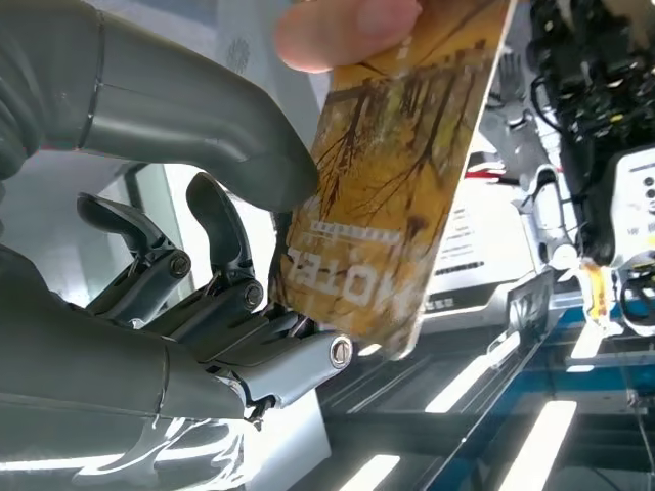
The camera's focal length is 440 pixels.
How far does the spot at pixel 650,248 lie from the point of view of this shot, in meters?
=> 1.491
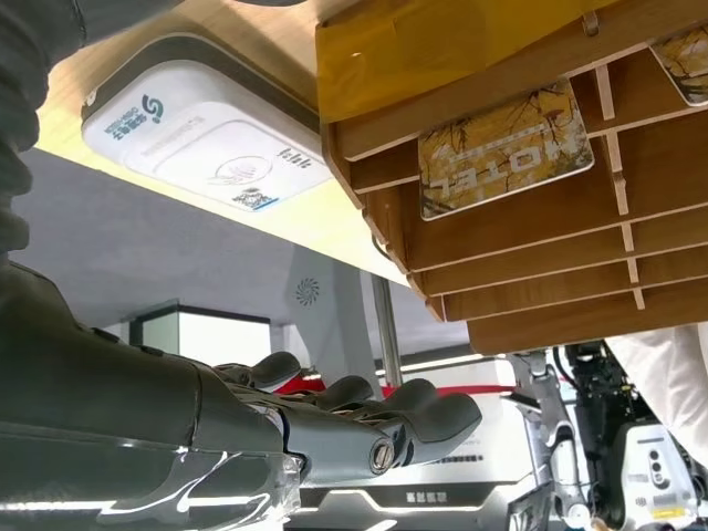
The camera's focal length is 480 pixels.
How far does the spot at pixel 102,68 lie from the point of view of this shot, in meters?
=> 0.212
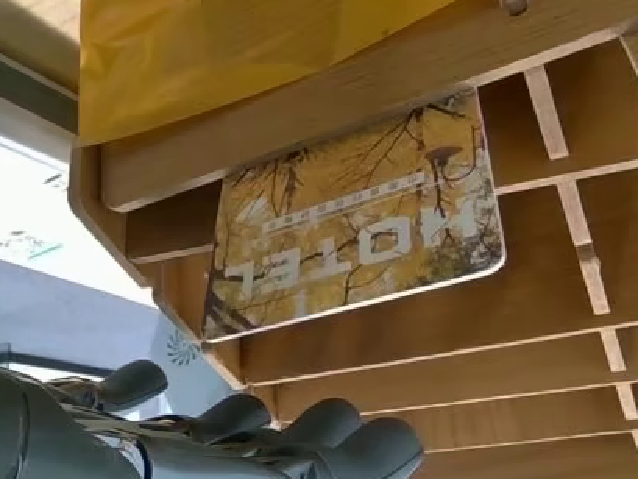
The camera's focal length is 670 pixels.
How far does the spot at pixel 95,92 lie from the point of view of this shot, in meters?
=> 0.159
